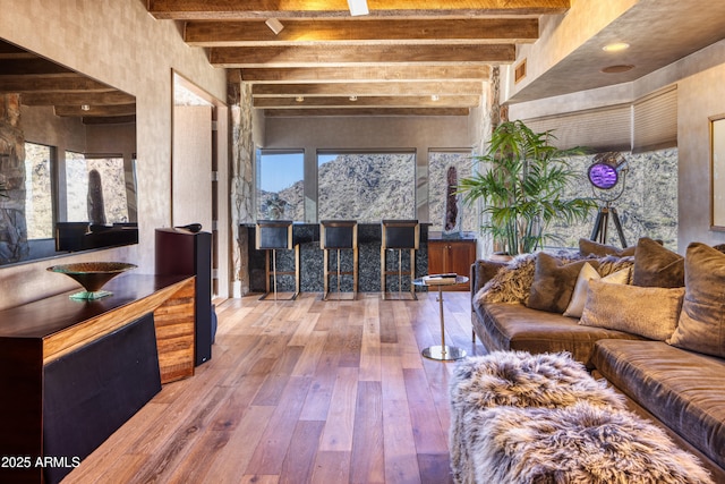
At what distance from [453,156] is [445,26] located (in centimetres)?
411

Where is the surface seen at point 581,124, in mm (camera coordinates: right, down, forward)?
(2381, -1280, 5438)

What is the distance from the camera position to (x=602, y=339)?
2623mm

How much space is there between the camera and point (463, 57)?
212 inches

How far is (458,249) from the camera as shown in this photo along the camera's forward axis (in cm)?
727

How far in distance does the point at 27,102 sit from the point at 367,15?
241 cm

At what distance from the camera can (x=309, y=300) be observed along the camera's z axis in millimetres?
6027

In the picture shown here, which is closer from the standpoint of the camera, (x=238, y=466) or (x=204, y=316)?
(x=238, y=466)

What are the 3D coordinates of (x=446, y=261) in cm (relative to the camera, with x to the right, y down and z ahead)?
(123, 28, 728)

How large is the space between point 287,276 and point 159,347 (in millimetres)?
3598

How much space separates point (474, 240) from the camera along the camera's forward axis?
729 cm

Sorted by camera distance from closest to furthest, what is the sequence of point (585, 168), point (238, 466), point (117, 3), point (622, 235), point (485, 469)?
1. point (485, 469)
2. point (238, 466)
3. point (117, 3)
4. point (622, 235)
5. point (585, 168)

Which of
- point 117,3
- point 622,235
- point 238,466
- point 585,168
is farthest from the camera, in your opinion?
point 585,168

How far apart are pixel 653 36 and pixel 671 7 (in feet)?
1.79

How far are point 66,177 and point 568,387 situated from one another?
2714 millimetres

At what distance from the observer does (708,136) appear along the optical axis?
3766mm

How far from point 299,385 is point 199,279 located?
41.0 inches

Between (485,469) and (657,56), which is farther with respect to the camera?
(657,56)

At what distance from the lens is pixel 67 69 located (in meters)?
2.85

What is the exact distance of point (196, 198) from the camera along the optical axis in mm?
5898

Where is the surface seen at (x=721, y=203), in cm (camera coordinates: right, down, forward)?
(263, -28, 367)

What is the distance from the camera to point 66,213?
2781 millimetres

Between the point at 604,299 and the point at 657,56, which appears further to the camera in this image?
the point at 657,56
